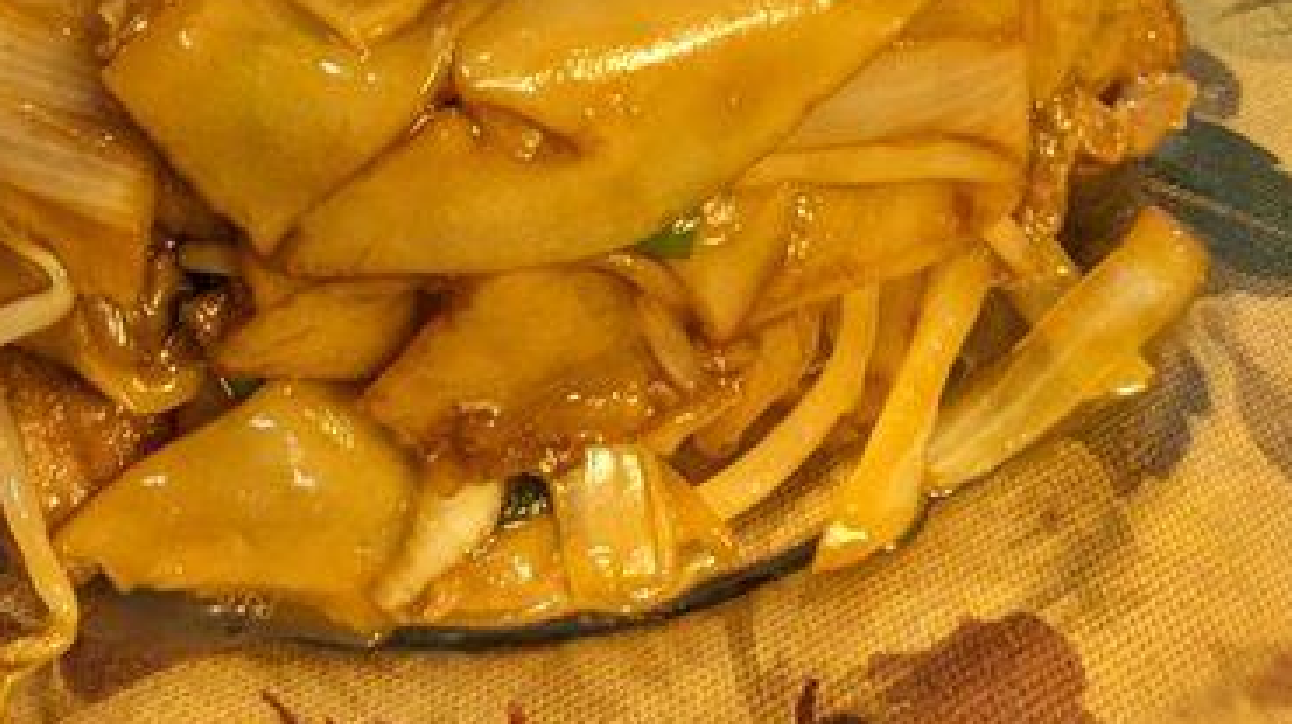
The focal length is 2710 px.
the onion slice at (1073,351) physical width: 1.3 centimetres.
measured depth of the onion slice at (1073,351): 34.1 centimetres.
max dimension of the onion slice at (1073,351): 4.6 centimetres.
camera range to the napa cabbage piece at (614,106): 29.5 centimetres.
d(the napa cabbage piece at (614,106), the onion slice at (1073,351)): 8.2 centimetres.
